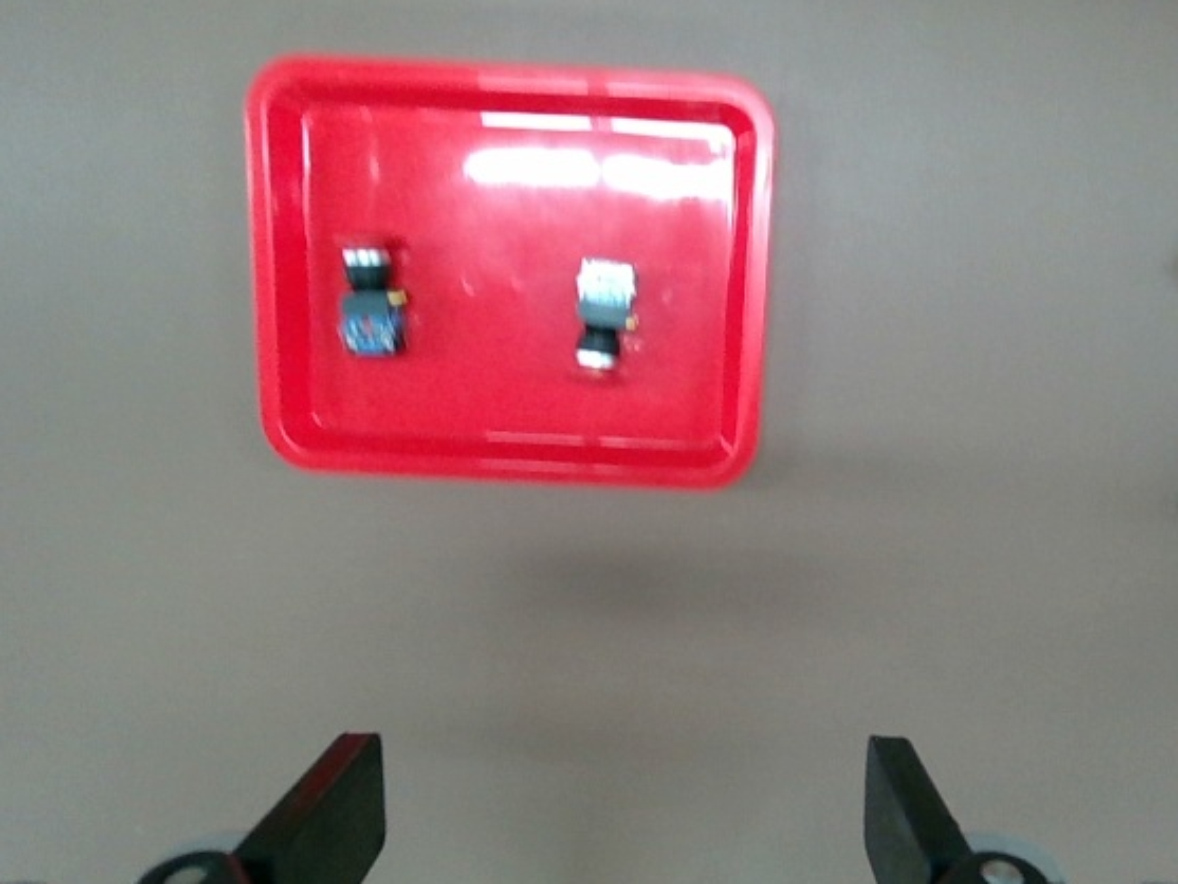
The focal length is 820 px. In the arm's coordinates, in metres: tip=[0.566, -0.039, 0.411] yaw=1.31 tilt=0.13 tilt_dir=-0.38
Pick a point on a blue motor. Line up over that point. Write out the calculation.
Blue motor: pixel (371, 305)
Spot straight below the gripper: (672, 406)
Gap right in the image ≈ -0.191 m
Gap up in the image ≈ 0.075 m
Image right, in the arm's axes = (cos(yaw), sin(yaw)) = (cos(1.31), sin(1.31)) = (0.258, 0.966)
Image up, in the arm's axes = (-sin(yaw), cos(yaw)) = (-0.966, 0.258)
Move = gap right * image right + gap up * image up = -0.191 * (0.258, 0.966) + 0.075 * (-0.966, 0.258) = (-0.122, -0.165) m
Target = tip + move = (0.566, -0.039) + (-0.122, -0.165) = (0.444, -0.204) m
Length of the move = sqrt((-0.122)^2 + (-0.165)^2) = 0.205 m
Lined up before moving (within 0.02 m)? 0.205 >= 0.02, so no
